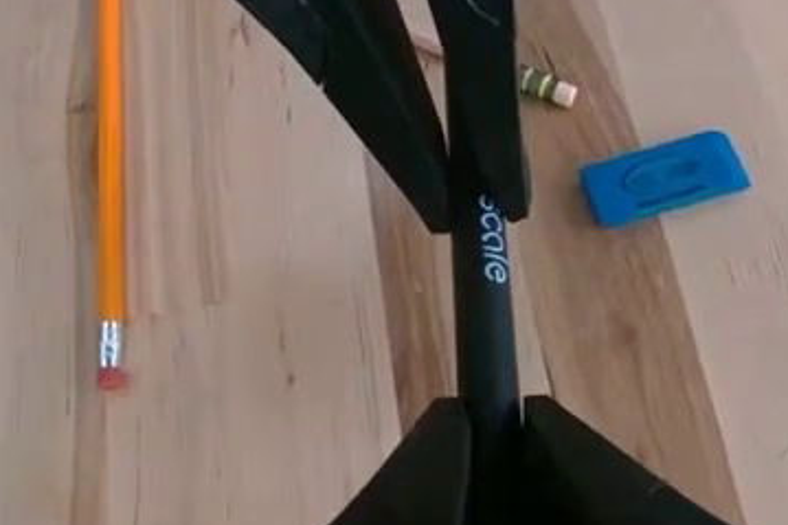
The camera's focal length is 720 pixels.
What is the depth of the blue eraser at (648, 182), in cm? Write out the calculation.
Real span ≈ 4.9 cm
Opposite edges: (587, 200), (738, 156)
Span in the image = √((738 - 587)² + (200 - 156)²) = 157 px
Distance from the camera = focal length × real span / span in the image = 720 × 4.9 / 157 = 22.5 cm
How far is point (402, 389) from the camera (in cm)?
20.8
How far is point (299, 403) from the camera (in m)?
0.209
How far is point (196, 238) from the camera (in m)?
0.229
